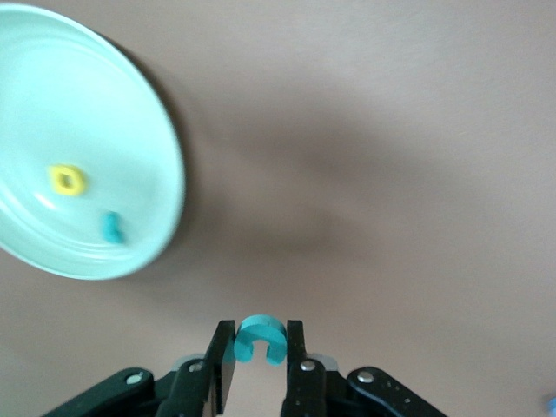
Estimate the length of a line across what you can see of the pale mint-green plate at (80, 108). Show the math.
Real size ≈ 18.5 cm
Edge pixels: (92, 31), (92, 279)
Size in the image = 279 - 31 = 248 px
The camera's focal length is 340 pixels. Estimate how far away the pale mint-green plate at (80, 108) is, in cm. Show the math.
Depth = focal length · real size / size in the image = 340 · 18.5 / 248 = 25.4 cm
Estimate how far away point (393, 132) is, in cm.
22.6
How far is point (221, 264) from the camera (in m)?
0.28
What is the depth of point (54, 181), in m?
0.26
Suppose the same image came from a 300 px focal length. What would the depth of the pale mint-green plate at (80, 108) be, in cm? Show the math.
Depth = focal length · real size / size in the image = 300 · 18.5 / 248 = 22.4 cm
